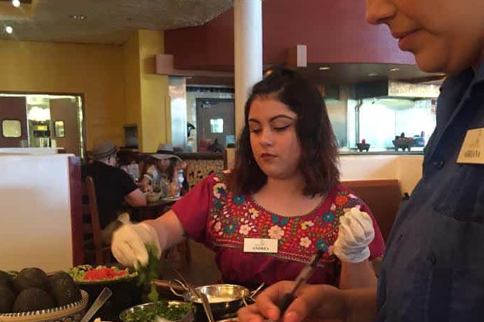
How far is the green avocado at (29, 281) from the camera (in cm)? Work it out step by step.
Edges: (13, 279), (49, 279)
Physical span ≈ 8.7 cm
Span in the image = 49 - 13 = 36 px
Focal length ≈ 530 px
Depth = focal length · physical span / span in the image = 530 · 8.7 / 36 = 128.1 cm
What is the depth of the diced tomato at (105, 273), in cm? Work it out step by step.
Edges: (83, 275), (129, 272)
Physical span ≈ 12.7 cm
Span in the image = √((129 - 83)² + (275 - 272)²) = 46 px
Depth = focal length · physical span / span in the image = 530 · 12.7 / 46 = 146.3 cm
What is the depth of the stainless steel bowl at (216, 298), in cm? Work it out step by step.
Edges: (174, 294), (249, 291)
Physical span ≈ 21.5 cm
Span in the image = √((249 - 174)² + (294 - 291)²) = 75 px
Depth = focal length · physical span / span in the image = 530 · 21.5 / 75 = 151.9 cm
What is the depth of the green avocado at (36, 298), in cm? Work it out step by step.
Edges: (13, 304), (53, 301)
Physical span ≈ 9.0 cm
Span in the image = √((53 - 13)² + (304 - 301)²) = 40 px
Depth = focal length · physical span / span in the image = 530 · 9.0 / 40 = 119.2 cm
